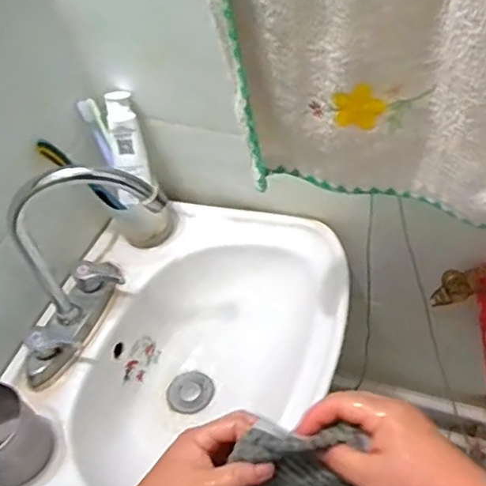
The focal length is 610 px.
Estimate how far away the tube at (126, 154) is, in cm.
78.5
